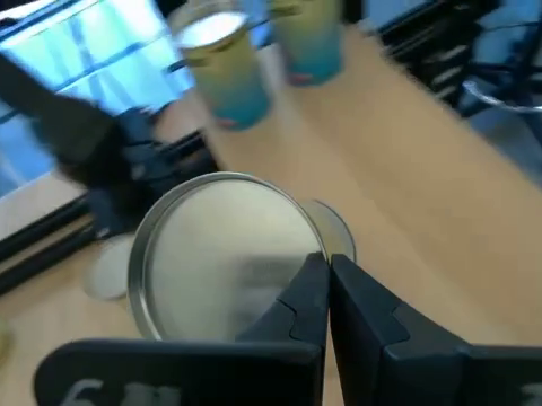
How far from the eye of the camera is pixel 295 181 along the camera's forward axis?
0.318 m

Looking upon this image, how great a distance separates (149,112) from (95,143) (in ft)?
0.761

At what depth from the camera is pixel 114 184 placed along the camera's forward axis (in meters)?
0.473

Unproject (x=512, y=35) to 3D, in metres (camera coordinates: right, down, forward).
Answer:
(1.044, -0.727, 1.515)

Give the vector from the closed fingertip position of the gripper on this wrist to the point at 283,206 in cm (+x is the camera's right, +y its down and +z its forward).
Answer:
(-1.2, -1.9, 1.2)

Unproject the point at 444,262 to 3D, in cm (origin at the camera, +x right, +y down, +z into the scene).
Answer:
(12.4, 4.2, 25.3)

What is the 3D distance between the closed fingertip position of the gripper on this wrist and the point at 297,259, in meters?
0.012

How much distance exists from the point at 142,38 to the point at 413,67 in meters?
1.983

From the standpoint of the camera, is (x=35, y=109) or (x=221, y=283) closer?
(x=221, y=283)

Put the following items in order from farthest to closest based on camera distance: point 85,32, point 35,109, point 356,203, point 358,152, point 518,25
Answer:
point 85,32 → point 518,25 → point 35,109 → point 358,152 → point 356,203

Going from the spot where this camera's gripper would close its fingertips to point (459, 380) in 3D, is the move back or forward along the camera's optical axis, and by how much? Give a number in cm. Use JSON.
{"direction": "back", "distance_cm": 7.3}

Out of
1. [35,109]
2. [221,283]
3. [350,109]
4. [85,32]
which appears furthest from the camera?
[85,32]

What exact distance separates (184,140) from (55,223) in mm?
220

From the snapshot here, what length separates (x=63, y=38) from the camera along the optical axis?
7.683 feet

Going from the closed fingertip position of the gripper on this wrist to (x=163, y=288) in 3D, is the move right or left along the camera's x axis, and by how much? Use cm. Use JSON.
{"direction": "left", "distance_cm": 5.3}

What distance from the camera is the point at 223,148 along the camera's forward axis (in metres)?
0.357

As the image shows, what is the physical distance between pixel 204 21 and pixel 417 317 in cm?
30.2

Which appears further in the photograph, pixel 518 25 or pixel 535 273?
pixel 518 25

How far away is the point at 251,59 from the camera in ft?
1.011

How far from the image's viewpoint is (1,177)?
76.98 inches

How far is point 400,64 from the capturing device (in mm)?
573

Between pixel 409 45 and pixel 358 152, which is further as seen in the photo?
pixel 409 45

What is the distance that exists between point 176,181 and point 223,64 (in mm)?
257

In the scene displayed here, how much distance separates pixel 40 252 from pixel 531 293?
57.6cm

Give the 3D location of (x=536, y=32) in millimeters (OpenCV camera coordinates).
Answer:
(931, -600, 1220)

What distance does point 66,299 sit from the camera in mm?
493

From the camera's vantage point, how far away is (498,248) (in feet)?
0.815
